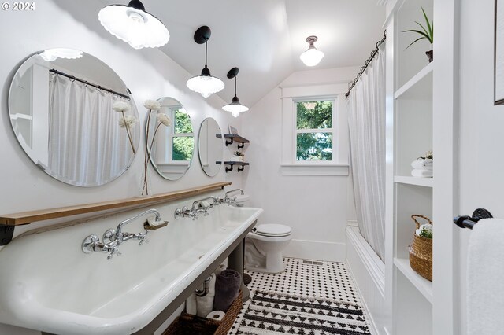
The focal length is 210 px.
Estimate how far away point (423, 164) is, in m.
0.981
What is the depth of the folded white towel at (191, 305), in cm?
171.7
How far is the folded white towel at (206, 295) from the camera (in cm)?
166.8
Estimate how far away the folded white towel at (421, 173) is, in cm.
98.2
